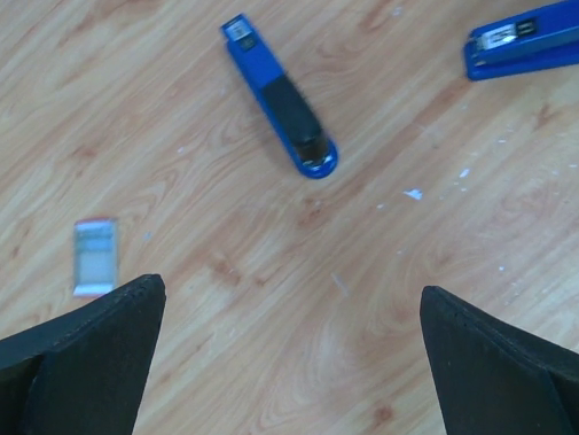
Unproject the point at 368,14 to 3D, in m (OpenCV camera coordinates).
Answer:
(0.069, -0.176, 0.392)

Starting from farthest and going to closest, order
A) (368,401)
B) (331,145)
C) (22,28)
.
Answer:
(22,28) > (331,145) > (368,401)

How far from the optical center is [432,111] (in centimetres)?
36.8

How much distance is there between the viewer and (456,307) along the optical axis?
0.384 feet

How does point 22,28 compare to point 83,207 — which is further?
point 22,28

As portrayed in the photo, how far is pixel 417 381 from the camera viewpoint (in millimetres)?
336

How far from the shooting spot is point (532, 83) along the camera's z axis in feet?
1.168

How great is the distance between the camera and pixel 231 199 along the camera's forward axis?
390 mm

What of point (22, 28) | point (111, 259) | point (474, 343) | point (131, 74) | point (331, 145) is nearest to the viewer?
point (474, 343)

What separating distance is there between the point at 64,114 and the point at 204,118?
0.146 meters

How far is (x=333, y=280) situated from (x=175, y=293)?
0.136m

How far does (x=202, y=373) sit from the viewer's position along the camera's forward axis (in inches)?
14.56

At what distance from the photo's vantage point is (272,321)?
1.200 ft

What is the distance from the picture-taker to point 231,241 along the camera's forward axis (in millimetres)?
384

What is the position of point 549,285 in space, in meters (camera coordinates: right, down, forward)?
(0.195, 0.051, 0.330)

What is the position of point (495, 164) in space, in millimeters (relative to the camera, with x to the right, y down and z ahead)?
(162, -41, 351)

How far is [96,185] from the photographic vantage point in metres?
0.417

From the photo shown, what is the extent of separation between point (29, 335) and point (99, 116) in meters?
0.380

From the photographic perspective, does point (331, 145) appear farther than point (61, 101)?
No

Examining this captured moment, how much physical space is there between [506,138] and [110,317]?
0.337 m

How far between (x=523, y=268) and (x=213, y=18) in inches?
13.53

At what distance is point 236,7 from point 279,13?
0.136ft
